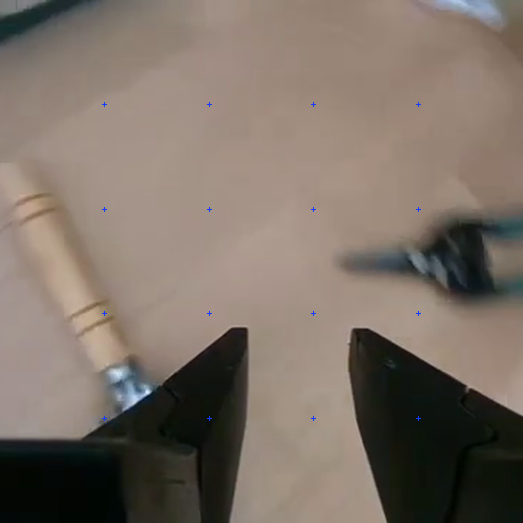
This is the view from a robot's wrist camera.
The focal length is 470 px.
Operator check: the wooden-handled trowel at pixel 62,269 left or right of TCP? Left.
